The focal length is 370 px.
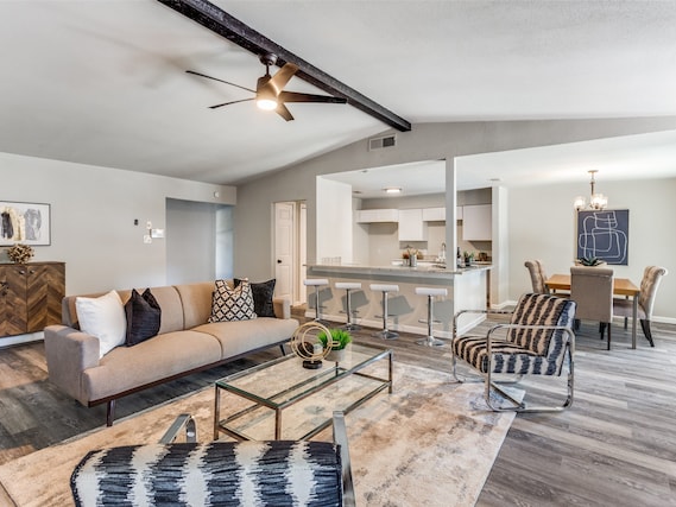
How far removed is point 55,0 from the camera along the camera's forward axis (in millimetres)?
2323

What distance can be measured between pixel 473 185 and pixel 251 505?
725cm

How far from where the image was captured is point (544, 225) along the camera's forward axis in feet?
23.9

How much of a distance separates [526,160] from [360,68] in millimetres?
2896

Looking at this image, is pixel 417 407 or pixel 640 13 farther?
pixel 417 407

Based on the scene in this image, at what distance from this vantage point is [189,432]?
175 centimetres

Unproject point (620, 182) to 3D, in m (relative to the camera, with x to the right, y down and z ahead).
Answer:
(4.81, -1.22, 6.57)

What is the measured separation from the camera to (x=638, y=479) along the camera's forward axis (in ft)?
7.21

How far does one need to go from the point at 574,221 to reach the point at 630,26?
5.35 meters

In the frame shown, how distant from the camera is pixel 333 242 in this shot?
22.3 ft

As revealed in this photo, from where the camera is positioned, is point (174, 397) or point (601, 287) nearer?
point (174, 397)

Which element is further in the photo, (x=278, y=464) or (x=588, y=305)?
(x=588, y=305)

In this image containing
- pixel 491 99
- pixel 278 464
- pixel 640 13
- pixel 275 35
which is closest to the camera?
pixel 278 464

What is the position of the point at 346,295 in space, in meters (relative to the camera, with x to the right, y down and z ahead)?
(0.12, 0.67, 6.01)

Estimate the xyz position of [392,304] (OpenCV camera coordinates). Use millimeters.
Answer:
(806, 764, 5613)

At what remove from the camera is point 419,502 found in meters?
1.95

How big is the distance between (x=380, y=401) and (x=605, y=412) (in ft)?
5.69

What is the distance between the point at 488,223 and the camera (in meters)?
7.68

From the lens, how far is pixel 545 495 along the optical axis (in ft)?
6.68

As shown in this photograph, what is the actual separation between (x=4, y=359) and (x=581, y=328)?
751 cm

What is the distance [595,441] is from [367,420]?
1.53 m

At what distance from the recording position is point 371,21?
2654 millimetres

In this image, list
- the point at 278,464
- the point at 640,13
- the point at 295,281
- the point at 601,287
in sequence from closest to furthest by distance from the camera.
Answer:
the point at 278,464, the point at 640,13, the point at 601,287, the point at 295,281
